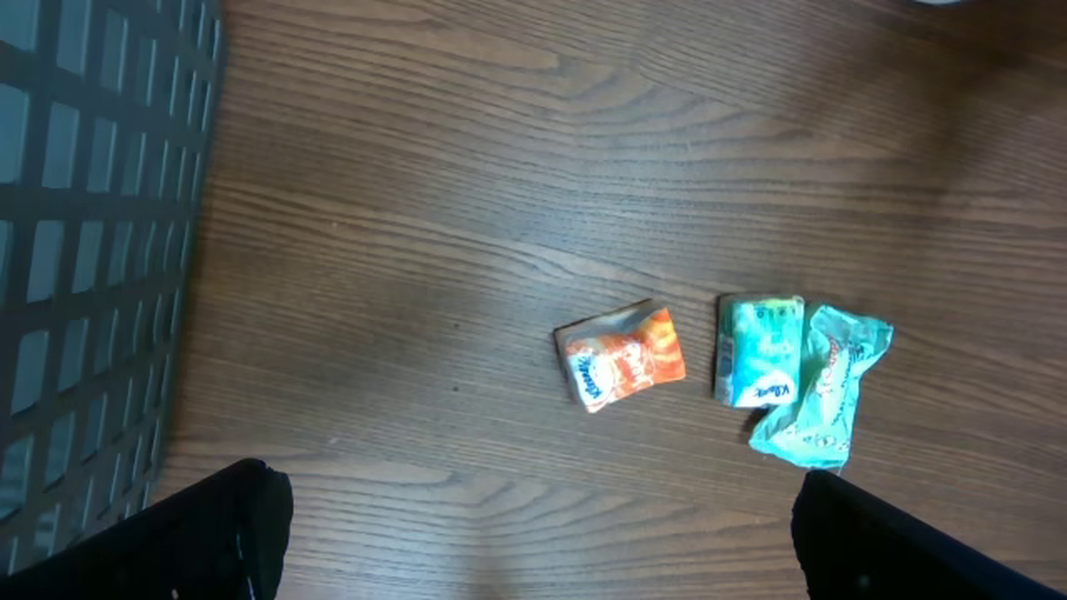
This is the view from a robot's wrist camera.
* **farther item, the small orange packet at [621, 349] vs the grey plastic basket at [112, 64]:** The small orange packet
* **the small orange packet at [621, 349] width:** 75 millimetres
